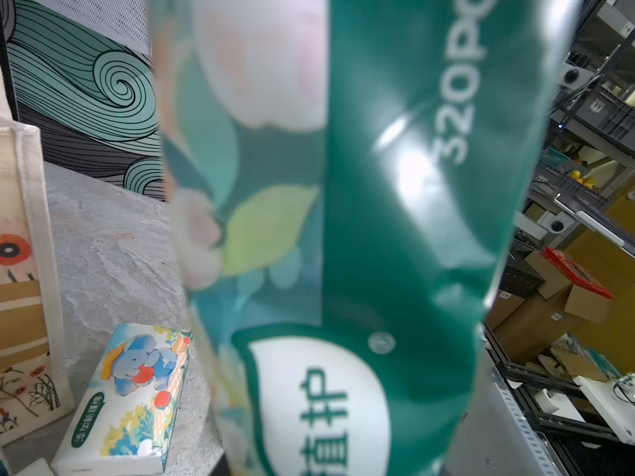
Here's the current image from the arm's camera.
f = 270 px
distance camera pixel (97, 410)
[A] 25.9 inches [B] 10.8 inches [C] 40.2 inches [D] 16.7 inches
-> B
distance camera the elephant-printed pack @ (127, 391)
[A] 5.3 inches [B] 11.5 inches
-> B
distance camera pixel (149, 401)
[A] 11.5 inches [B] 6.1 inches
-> A
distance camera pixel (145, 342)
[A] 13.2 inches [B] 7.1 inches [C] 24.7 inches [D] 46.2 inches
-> A
